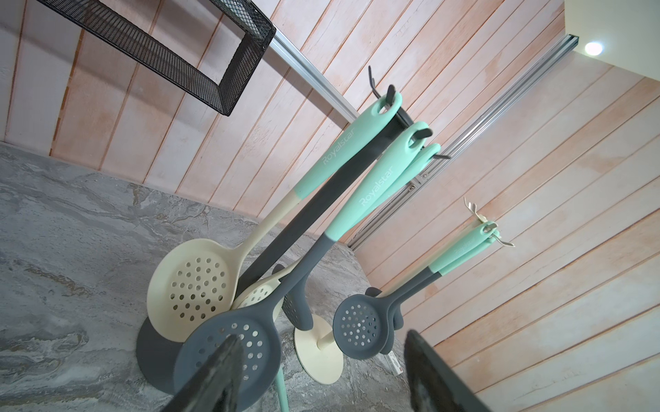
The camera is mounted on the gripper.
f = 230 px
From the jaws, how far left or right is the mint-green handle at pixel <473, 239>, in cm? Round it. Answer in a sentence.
The side offset from the fingertips to the mint-green handle at pixel <473, 239> works out to 22 centimetres to the right.
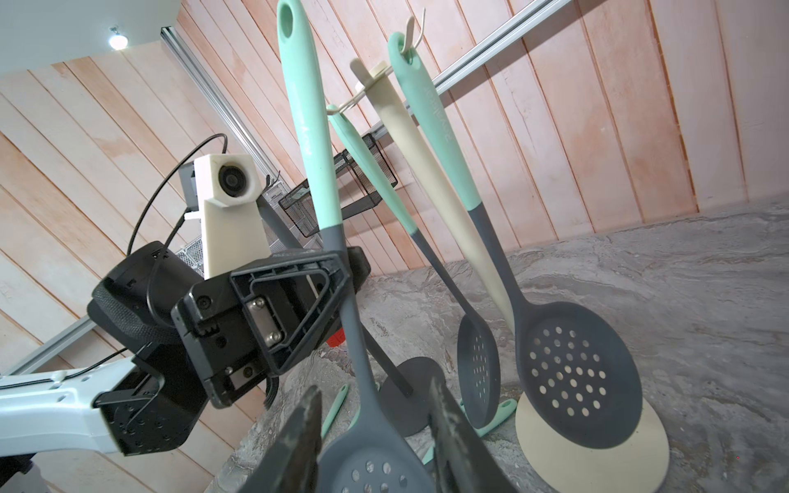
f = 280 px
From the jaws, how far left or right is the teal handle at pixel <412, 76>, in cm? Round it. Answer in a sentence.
The side offset from the fingertips to the teal handle at pixel <412, 76> works out to 2 centimetres to the right.
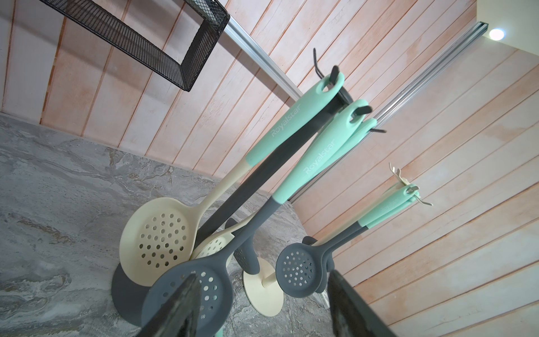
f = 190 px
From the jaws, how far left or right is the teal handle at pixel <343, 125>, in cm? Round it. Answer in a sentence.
The side offset from the fingertips to the teal handle at pixel <343, 125> works out to 6 centimetres to the right.
